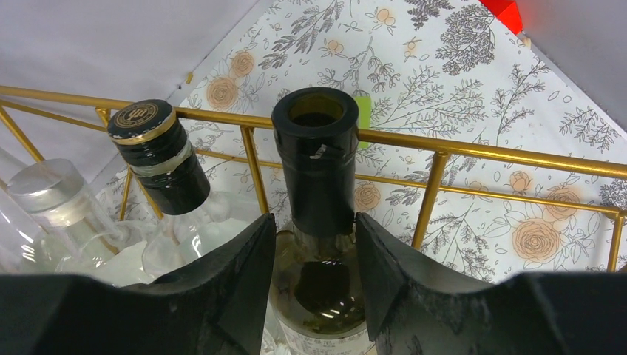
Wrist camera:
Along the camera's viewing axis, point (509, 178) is 29.7 cm out.
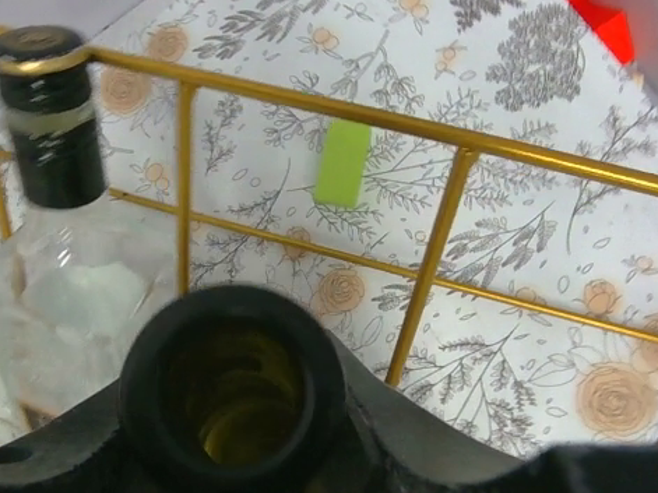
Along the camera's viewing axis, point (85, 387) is 21.8 cm out.
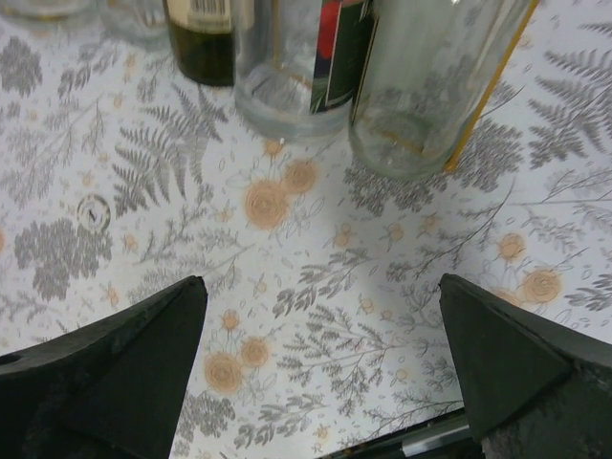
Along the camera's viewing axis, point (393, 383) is 35.9 cm out.
